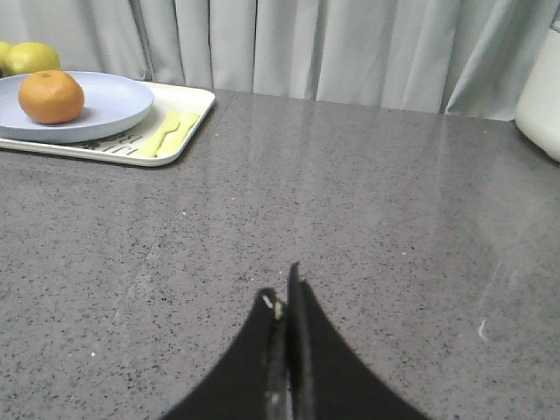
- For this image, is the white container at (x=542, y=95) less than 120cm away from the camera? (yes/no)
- Yes.
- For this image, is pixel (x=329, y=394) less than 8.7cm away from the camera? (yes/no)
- Yes.
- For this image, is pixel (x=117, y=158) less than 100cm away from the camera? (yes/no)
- Yes.
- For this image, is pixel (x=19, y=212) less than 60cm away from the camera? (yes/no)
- Yes.
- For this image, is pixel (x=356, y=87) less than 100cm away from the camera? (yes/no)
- Yes.
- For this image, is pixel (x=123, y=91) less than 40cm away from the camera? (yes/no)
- No.
